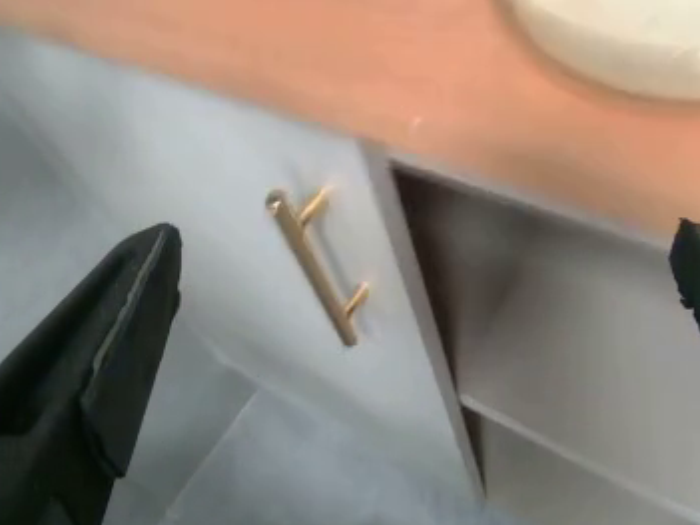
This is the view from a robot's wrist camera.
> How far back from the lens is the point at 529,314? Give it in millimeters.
539 millimeters
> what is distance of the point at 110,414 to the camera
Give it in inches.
3.5 inches
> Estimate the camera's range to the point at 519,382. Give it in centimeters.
50.7 centimeters
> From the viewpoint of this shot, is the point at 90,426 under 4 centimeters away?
no
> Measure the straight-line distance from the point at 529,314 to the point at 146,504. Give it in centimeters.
72.3 centimeters
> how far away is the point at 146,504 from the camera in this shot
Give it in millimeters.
1007 millimeters
